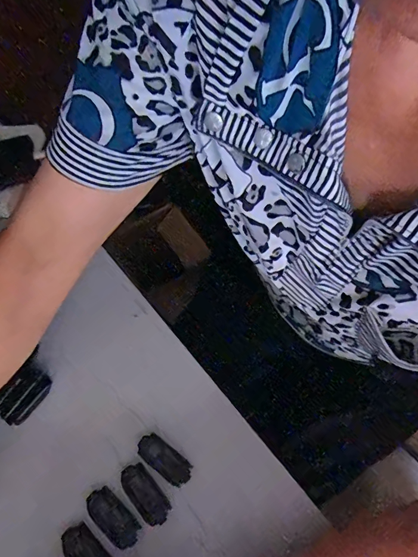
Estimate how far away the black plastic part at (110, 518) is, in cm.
30.4
